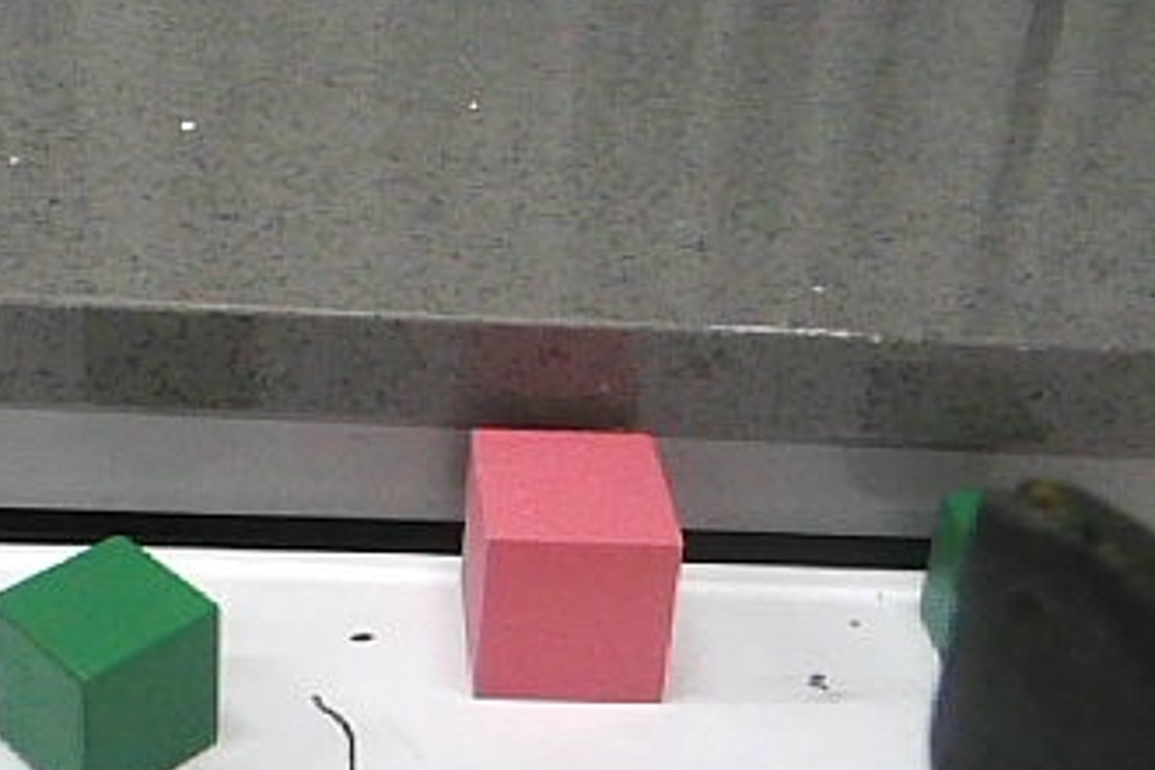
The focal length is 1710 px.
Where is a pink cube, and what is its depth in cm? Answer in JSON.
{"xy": [568, 509], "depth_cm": 52.3}
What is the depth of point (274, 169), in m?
0.660
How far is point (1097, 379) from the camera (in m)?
0.569
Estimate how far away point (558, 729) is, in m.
0.522
